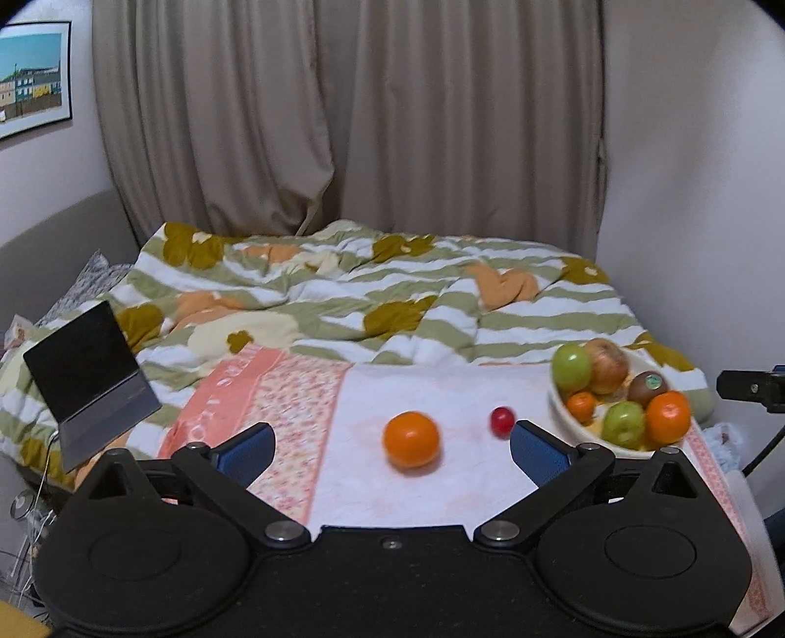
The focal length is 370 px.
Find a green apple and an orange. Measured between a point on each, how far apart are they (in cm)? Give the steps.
Green apple: pixel (570, 366), depth ≈ 38.1 cm
Orange: pixel (410, 439), depth ≈ 34.1 cm
Offset in the image plane ≈ 19.6 cm
Depth offset = 38.1 − 34.1 = 4.0 cm
Total distance = √(offset in the image plane² + depth offset²) = √(19.6² + 4.0²) = 20.0 cm
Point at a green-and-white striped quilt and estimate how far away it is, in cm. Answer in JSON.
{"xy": [350, 291], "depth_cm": 100.6}
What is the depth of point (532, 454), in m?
0.12
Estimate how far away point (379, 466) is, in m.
0.36
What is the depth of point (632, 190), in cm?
102.0
